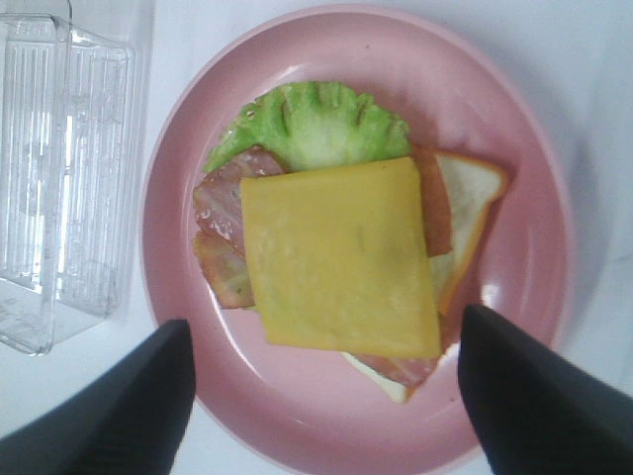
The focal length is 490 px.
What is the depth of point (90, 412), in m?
0.078
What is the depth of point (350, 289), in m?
0.195
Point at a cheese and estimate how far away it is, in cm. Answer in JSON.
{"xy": [337, 261], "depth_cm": 19.5}
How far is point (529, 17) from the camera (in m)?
0.196
